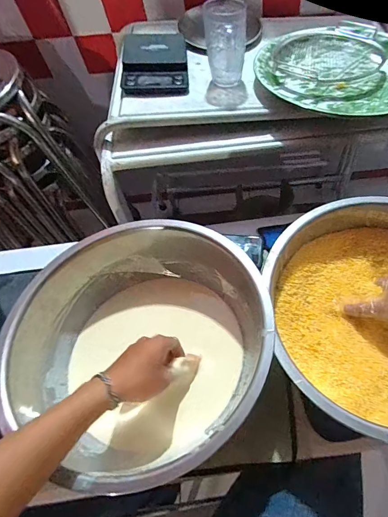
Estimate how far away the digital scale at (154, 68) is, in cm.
68.7
